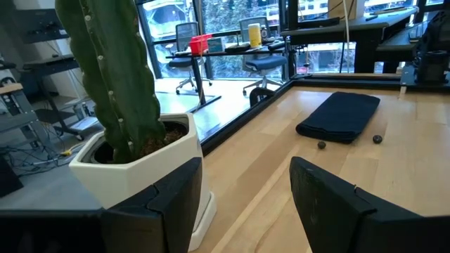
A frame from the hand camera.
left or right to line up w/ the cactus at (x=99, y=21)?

left

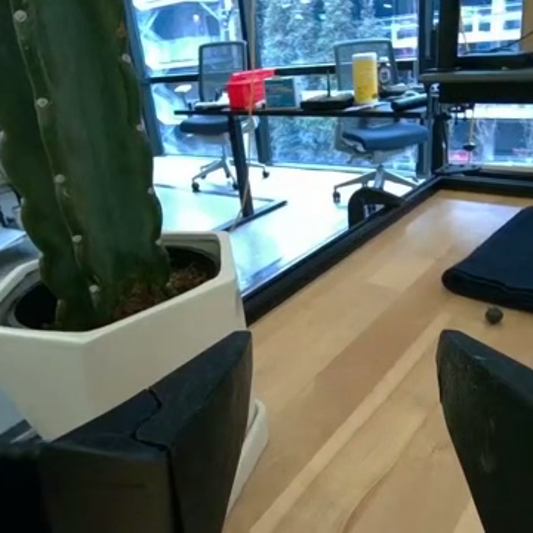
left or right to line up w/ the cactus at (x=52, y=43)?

left

